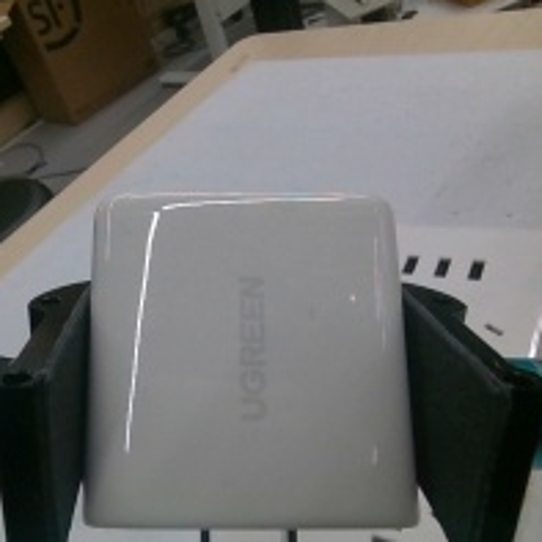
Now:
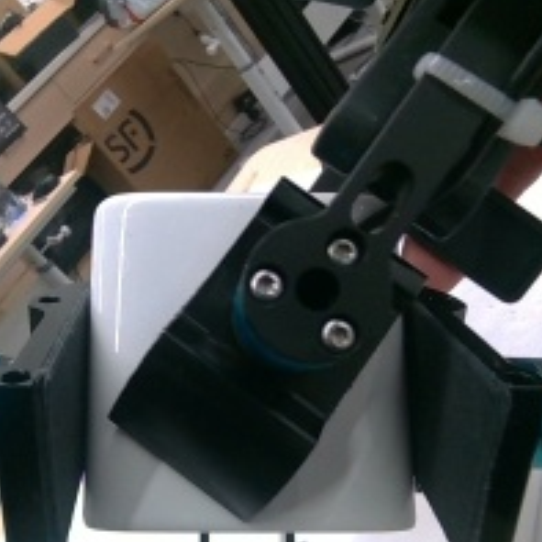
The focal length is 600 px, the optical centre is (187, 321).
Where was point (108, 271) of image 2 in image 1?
moved
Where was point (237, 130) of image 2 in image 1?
[163, 43]
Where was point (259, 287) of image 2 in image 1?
moved
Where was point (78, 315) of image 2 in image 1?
on the gripper
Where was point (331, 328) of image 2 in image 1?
moved
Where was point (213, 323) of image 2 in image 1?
moved
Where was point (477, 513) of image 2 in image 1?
on the gripper
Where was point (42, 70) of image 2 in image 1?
out of view
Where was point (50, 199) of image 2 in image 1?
out of view
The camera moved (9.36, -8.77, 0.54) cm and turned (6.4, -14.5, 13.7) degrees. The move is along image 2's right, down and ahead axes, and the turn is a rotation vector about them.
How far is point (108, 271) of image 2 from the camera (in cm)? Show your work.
In image 1: it moved, so can't triangulate
Estimated depth ~ 8.1 cm
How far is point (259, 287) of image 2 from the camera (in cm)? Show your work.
In image 1: it moved, so can't triangulate
Estimated depth ~ 6.3 cm
